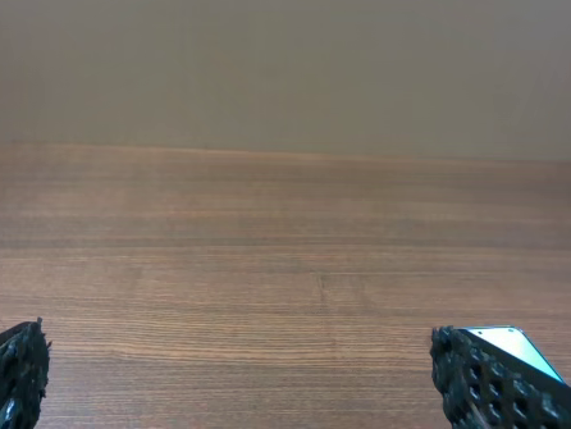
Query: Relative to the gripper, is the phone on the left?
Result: No.
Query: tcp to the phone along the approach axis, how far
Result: 171 millimetres.
